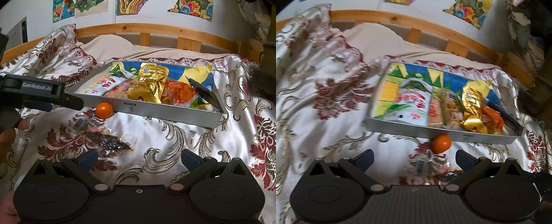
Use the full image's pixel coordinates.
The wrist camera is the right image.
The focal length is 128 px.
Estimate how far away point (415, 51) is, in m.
0.450
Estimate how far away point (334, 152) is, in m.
0.155
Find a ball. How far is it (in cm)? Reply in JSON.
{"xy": [441, 144], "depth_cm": 20.2}
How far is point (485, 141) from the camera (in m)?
0.241
